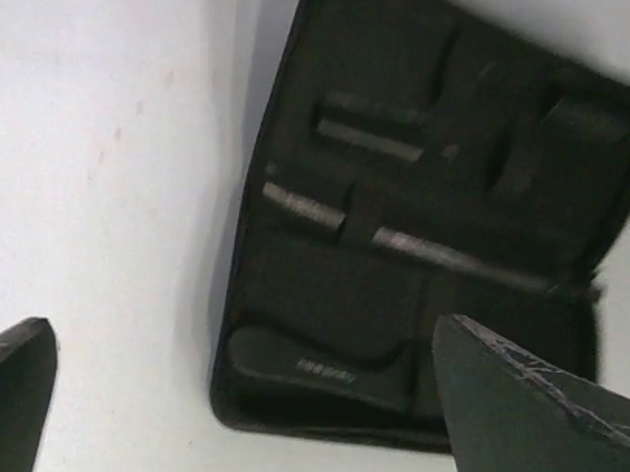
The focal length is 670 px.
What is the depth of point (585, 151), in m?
0.351
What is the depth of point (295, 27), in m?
0.293
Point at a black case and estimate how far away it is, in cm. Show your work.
Pixel: (452, 162)
Opposite edges: (376, 442), (488, 22)
Span in pixels = sqrt((488 - 376)^2 + (442 - 22)^2) = 435 px
True span: about 20.7 cm
Distance from the camera = focal length * true span / span in pixels = 670 * 20.7 / 435 = 31.9 cm
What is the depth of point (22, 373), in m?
0.126
